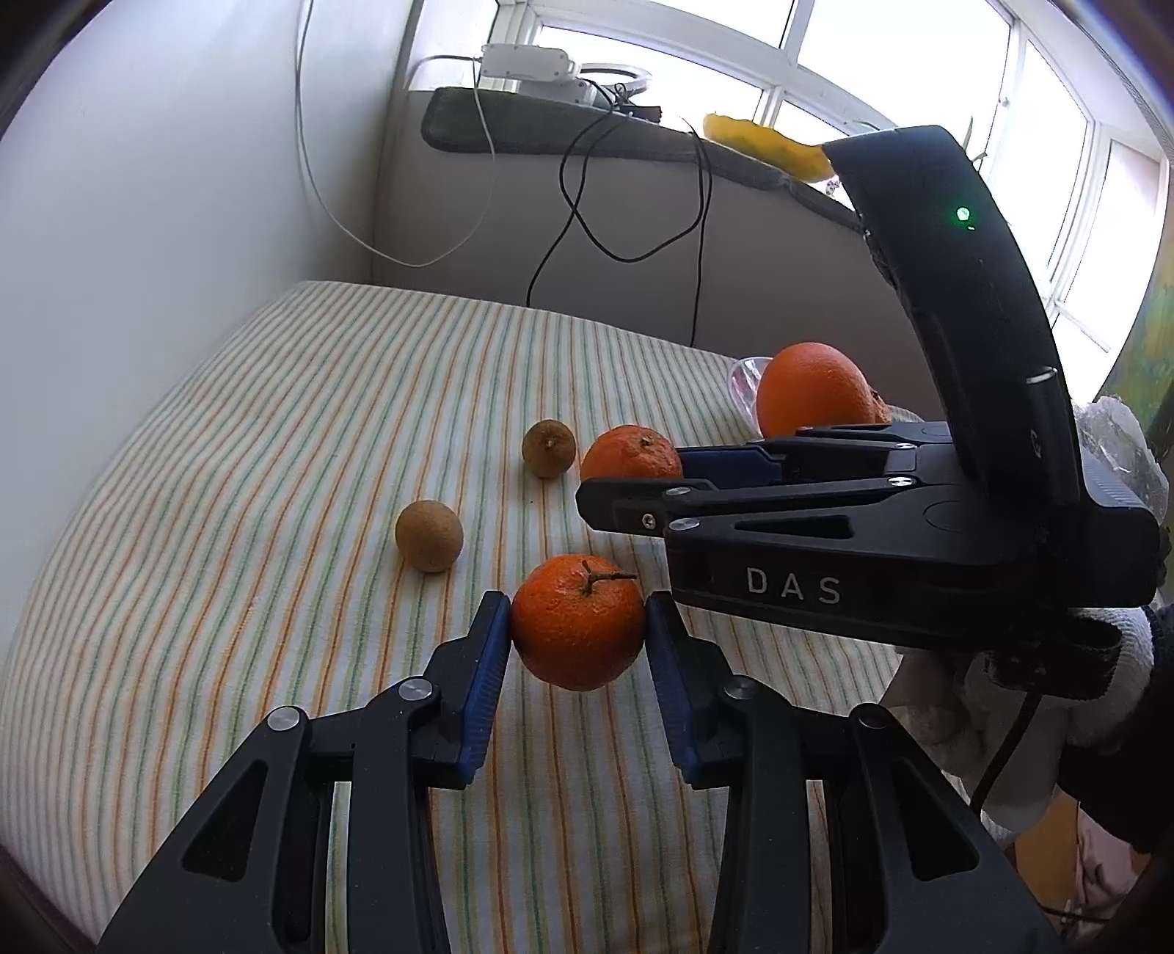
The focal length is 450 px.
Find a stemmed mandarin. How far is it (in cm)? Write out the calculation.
Location: (578, 632)
Edge pixels: (512, 623), (644, 623)
Size in pixels = 644 - 512 = 132 px
Physical size ≈ 3.3 cm
Distance = focal length × physical size / size in pixels = 450 × 3.3 / 132 = 11.2 cm
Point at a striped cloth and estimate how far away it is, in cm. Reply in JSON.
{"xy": [294, 441], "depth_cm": 18.6}
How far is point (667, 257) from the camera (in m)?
0.49
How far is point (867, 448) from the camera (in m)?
0.13
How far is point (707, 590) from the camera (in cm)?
9.3
